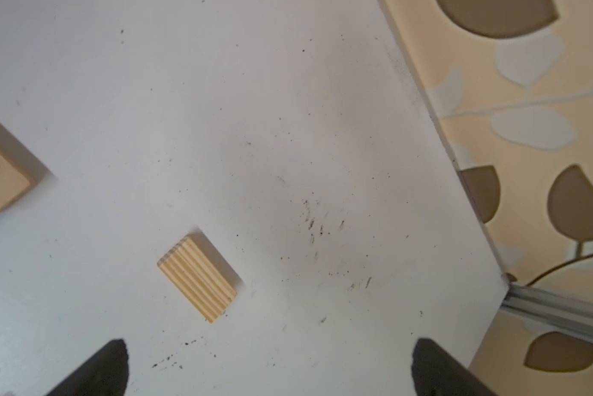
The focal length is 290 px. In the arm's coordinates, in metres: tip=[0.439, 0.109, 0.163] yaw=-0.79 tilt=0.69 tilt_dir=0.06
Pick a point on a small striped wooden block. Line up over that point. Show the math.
Small striped wooden block: pixel (196, 278)
Going straight down, the gripper lands at: (177, 271)
Offset right in the image ≈ 0.015 m
Offset up in the image ≈ -0.005 m
Image right, in the arm's axes = (cos(yaw), sin(yaw)) = (cos(-0.79), sin(-0.79)) = (0.704, -0.710)
Image up, in the arm's axes = (-sin(yaw), cos(yaw)) = (0.710, 0.704)
Move = offset right × image right + offset up × image up = 0.015 × (0.704, -0.710) + (-0.005) × (0.710, 0.704) = (0.007, -0.014) m
Target = tip + move = (0.439, 0.109) + (0.007, -0.014) = (0.446, 0.095) m
Length of the move = √(0.007² + (-0.014)²) = 0.016 m
Lined up to begin with (within 0.02 m)? 0.016 < 0.02, so yes
